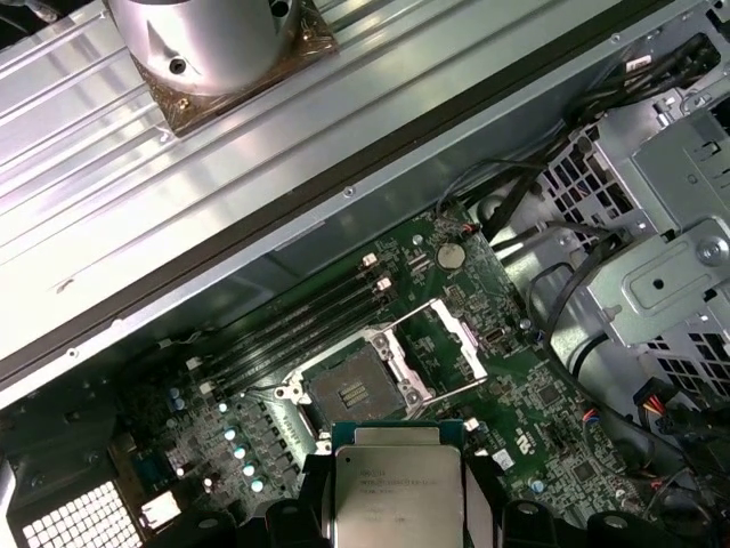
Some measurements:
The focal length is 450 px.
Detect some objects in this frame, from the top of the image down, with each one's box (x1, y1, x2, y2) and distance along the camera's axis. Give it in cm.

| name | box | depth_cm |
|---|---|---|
| black cable bundle | [467, 34, 717, 241] | 23.6 |
| green motherboard | [120, 212, 642, 525] | 33.6 |
| black cable bundle | [543, 234, 619, 347] | 27.1 |

